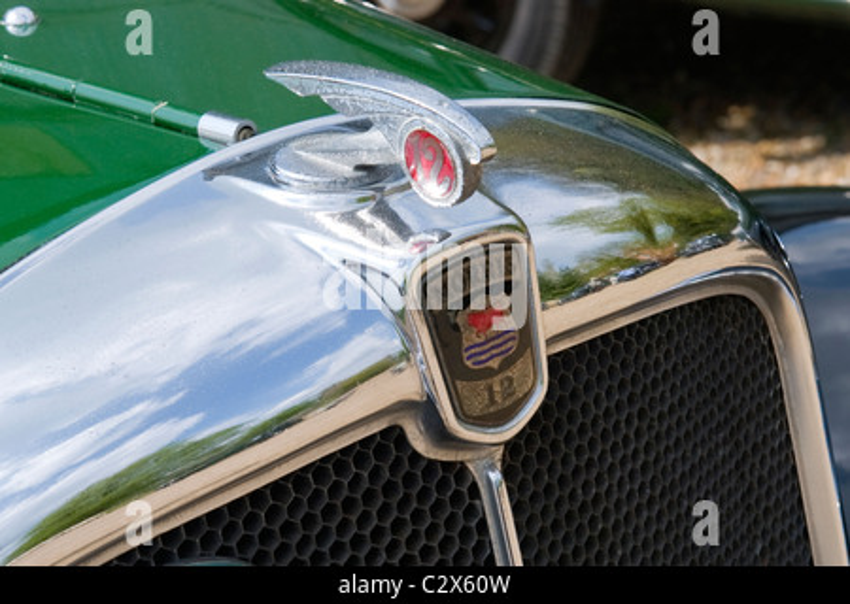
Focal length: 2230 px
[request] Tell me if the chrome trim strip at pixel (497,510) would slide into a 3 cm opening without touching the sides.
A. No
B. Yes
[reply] B. Yes
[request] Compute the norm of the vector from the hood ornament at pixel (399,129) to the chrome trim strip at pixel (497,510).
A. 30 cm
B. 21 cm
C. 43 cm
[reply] B. 21 cm
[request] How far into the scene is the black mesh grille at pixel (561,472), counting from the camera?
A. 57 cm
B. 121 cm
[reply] B. 121 cm
